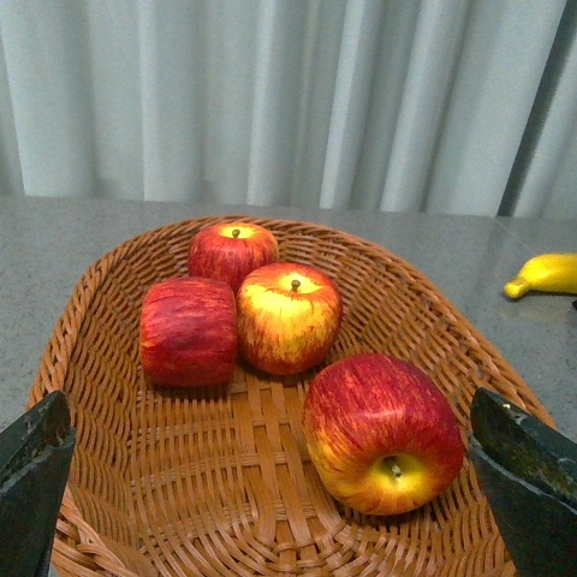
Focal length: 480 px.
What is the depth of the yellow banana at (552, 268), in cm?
46.7
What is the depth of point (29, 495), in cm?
8.0
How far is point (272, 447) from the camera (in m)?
0.268
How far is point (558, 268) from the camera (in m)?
0.447
